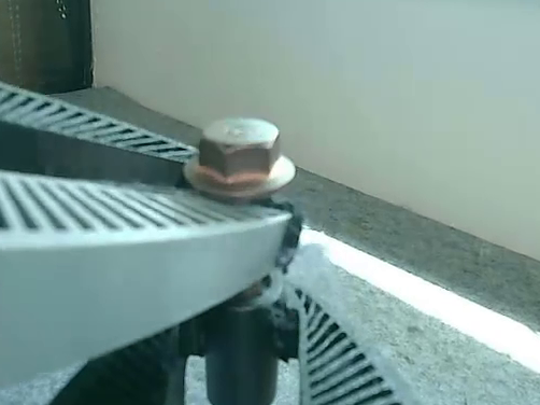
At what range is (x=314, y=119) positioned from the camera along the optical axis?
1.754ft

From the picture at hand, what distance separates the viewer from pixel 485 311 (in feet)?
1.197

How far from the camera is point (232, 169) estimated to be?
9.5cm

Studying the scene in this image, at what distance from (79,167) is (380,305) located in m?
0.299

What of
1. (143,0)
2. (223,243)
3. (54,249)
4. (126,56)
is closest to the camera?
(54,249)

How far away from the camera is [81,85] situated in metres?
0.746

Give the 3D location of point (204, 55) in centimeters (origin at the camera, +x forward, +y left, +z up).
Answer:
(59.8, 8.0, 18.1)

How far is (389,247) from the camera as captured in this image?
430 millimetres

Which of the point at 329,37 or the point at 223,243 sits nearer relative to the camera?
the point at 223,243

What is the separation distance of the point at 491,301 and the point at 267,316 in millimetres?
320

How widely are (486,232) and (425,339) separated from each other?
0.178m

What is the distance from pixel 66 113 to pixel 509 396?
300 mm

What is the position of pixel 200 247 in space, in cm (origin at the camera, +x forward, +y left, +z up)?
(7.6, 1.1, -0.7)

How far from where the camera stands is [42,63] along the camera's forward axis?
694 millimetres

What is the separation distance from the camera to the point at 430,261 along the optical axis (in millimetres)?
418

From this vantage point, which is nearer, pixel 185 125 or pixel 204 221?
pixel 204 221

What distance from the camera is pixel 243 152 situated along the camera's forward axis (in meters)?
0.094
